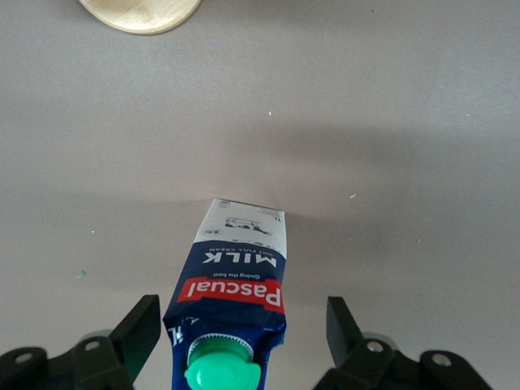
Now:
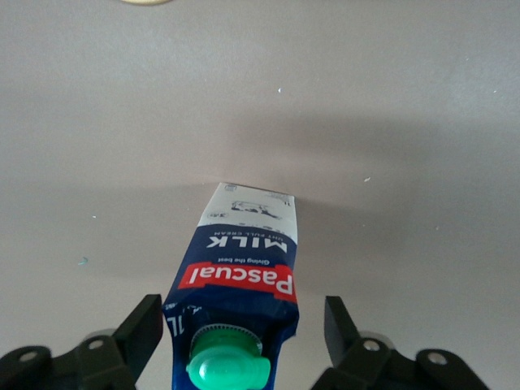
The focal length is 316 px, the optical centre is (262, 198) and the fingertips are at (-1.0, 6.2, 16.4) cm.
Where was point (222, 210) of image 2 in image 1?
[216, 227]
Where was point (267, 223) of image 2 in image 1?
[258, 239]
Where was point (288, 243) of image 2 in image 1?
[277, 258]
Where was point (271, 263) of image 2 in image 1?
[261, 277]
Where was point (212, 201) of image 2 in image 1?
[207, 217]
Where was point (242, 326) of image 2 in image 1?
[235, 335]
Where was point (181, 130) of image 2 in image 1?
[177, 150]
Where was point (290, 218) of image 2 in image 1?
[280, 233]
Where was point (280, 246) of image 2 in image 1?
[270, 261]
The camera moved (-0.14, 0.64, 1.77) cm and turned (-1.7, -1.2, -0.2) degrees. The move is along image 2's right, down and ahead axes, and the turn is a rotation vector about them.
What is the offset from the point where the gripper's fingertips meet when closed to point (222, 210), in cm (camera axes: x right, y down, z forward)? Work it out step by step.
Same point in image 1: (216, 227)
Lens distortion: small
Corrected for the turn = (216, 227) rotated by (1.7, 1.2, 0.2) degrees = (223, 217)
Shift in y = 217 - 210 = 7 px, too small to triangulate
Depth by eye: about 23.0 cm
Right of the camera = (x - centre x) * depth / focal length = (222 - 262) * 23.0 / 316 = -2.9 cm
Down from the camera = (y - centre y) * depth / focal length = (210 - 198) * 23.0 / 316 = 0.9 cm
Offset = (right, down, depth) - fingertips = (-2.9, 0.9, 23.0) - (-1.0, 6.2, 16.4) = (-1.9, -5.3, 6.6) cm
Is that point where the fingertips would close? no
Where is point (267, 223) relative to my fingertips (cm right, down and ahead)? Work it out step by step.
Same point in image 1: (258, 239)
Lens distortion: small
Corrected for the turn = (258, 239) rotated by (1.7, 1.2, 0.2) degrees = (264, 229)
Shift in y = 229 - 223 = 6 px, too small to triangulate
Depth by eye: about 21.6 cm
Right of the camera = (x - centre x) * depth / focal length = (267 - 262) * 21.6 / 316 = 0.3 cm
Down from the camera = (y - centre y) * depth / focal length = (223 - 198) * 21.6 / 316 = 1.7 cm
Offset = (right, down, depth) - fingertips = (0.3, 1.7, 21.6) - (-1.0, 6.2, 16.4) = (1.3, -4.5, 5.2) cm
Is that point where the fingertips would close? no
